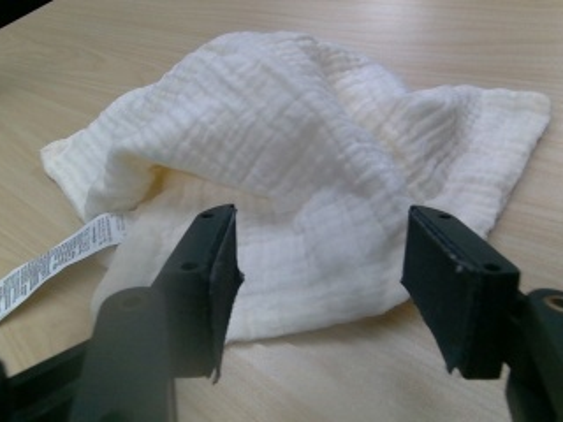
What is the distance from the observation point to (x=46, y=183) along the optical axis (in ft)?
0.838

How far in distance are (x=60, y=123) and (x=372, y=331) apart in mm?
291

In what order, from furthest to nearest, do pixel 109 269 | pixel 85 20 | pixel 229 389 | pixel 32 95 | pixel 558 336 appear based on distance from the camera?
pixel 85 20 → pixel 32 95 → pixel 109 269 → pixel 229 389 → pixel 558 336

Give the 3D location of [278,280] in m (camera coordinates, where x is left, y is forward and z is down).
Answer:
(0.001, 0.166, 0.030)

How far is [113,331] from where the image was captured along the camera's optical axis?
0.060m

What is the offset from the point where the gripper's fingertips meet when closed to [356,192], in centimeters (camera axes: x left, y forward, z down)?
(-2.0, 4.6, -1.4)

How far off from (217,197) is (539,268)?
14.8cm

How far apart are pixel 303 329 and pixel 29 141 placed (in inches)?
10.78

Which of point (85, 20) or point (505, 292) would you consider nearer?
point (505, 292)

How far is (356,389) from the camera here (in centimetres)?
13.0

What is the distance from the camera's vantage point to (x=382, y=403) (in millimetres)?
126

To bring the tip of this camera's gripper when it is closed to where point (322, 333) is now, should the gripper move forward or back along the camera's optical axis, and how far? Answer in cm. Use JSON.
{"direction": "forward", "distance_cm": 3.4}

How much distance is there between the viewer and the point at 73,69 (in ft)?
1.234

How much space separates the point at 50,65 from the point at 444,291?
0.449 meters

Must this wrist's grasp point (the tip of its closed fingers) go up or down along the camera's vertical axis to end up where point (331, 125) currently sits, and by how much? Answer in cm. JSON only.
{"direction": "up", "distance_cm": 4.0}

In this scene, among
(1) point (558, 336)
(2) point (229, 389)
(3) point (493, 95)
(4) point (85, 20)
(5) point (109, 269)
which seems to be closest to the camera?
(1) point (558, 336)

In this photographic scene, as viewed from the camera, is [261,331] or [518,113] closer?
[261,331]

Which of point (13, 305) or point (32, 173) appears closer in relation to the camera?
point (13, 305)

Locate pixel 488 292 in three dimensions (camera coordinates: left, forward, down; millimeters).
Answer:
(-37, 68, 15)

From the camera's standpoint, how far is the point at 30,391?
0.190 feet

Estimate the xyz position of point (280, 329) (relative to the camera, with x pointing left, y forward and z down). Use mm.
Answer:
(0, 151, 47)

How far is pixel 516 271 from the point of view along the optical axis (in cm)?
6.8

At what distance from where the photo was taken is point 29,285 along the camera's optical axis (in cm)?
19.1

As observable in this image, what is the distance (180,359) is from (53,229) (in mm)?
188

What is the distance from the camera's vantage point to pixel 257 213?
0.619ft

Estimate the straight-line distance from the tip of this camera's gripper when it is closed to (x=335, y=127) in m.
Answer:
0.057

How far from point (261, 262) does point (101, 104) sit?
0.738 feet
